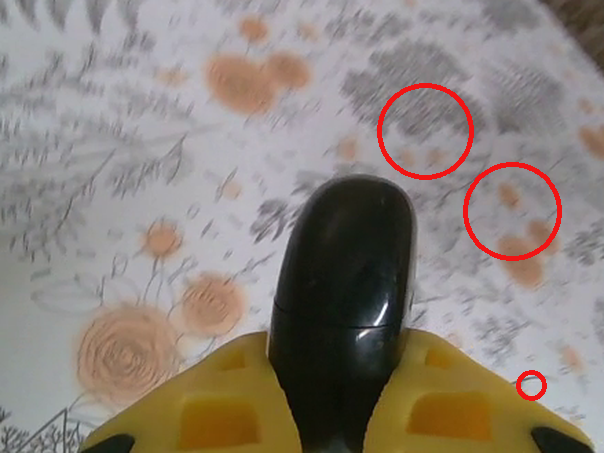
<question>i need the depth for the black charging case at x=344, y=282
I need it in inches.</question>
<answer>~3 inches</answer>
